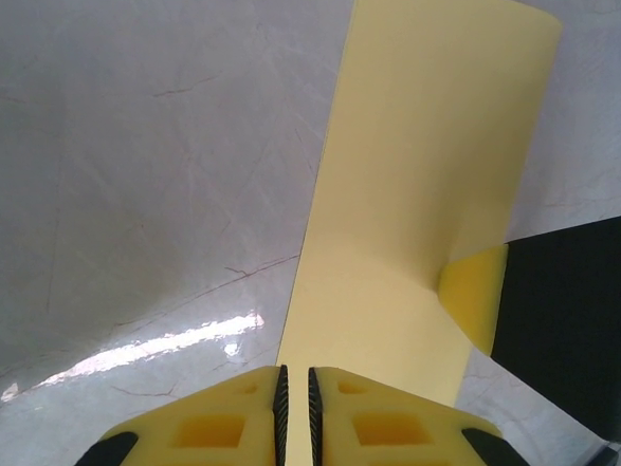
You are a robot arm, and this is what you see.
1. Which is further off, the point at <308, 216> or the point at <499, 220>?
point at <499, 220>
2. What is the direct line distance between the point at <308, 216> and the point at <516, 100> (cm)?
12.1
3. Depth check: is the point at <516, 100> in front of the point at <101, 451> from the camera's point of view? (Y/N)
N.
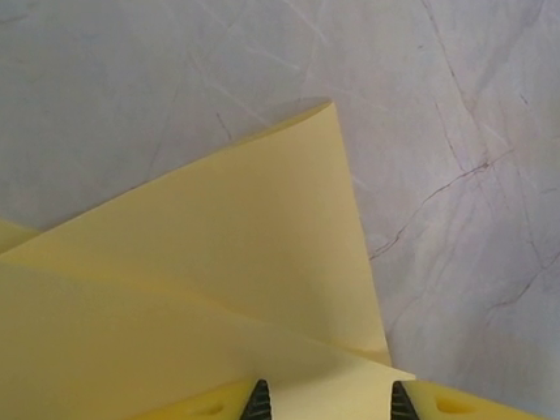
4. Which is further off, the point at <492, 273> or the point at <240, 300>?
point at <492, 273>
5. What is the direct line distance between the point at <497, 95> and the point at <240, 300> (cm)?
8.4
6. Depth check: is the point at <487, 131> in front of the point at <404, 120> from the camera's point of view? (Y/N)
N.
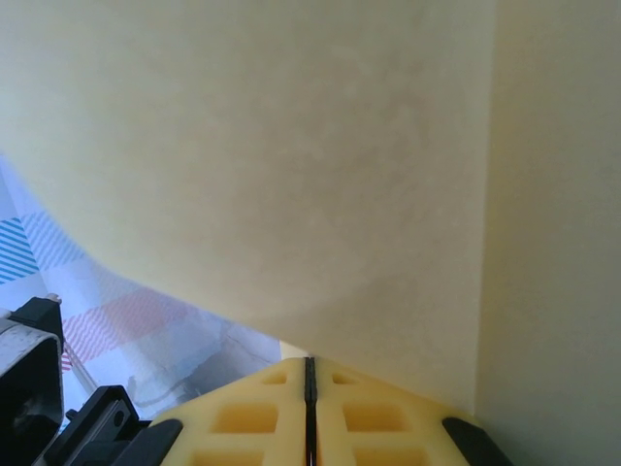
7. Which is further off, the point at <260, 204> or the point at <559, 217>?
point at <260, 204>
8. What is the direct line distance between the point at <499, 234> and the point at <260, 204> (cm)?
5.6
9. Depth check: is the point at <499, 234> in front of the point at <310, 169> from the camera's point of view? (Y/N)
Y.
